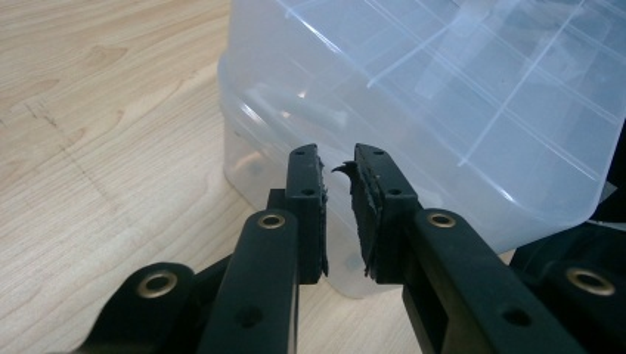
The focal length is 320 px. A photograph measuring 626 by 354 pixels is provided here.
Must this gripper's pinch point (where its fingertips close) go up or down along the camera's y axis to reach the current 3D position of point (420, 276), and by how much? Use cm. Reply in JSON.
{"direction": "down", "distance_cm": 2.1}

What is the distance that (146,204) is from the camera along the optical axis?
251 mm

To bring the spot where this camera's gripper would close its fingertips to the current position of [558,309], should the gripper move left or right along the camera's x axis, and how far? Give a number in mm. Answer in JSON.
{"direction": "right", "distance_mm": 35}

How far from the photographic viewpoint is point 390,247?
0.09m

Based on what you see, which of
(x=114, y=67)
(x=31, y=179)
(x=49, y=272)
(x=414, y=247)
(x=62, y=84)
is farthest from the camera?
(x=114, y=67)

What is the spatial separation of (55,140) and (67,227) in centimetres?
7.7

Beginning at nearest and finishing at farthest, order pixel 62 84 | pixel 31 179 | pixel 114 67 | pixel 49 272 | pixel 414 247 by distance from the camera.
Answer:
pixel 414 247 < pixel 49 272 < pixel 31 179 < pixel 62 84 < pixel 114 67

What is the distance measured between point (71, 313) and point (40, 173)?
11.0cm

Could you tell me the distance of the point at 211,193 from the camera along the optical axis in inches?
10.58

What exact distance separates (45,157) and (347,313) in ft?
0.87

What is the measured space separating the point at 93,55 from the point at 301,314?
303mm

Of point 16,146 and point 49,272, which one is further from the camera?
point 16,146

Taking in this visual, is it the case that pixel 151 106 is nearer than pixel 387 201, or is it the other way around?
pixel 387 201

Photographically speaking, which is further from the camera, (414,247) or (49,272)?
(49,272)

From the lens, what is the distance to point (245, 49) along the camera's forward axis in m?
0.17

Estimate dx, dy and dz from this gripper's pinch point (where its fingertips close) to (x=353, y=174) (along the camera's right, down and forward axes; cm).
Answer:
(0.5, -0.3, 0.3)

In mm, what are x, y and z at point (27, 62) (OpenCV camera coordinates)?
(-252, -101, 281)

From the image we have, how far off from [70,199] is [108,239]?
0.144 feet

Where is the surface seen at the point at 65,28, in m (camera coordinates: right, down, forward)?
(-0.239, -0.144, 0.308)

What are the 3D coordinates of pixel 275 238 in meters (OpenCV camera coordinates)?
(-0.008, 0.013, 0.069)

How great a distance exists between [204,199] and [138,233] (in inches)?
2.13

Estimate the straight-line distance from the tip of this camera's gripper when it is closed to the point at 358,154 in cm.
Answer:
1.2

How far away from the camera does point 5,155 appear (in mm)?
241

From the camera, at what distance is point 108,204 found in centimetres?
24.3

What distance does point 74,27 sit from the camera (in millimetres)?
311

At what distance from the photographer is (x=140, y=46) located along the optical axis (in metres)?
0.32

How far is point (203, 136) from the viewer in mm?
292
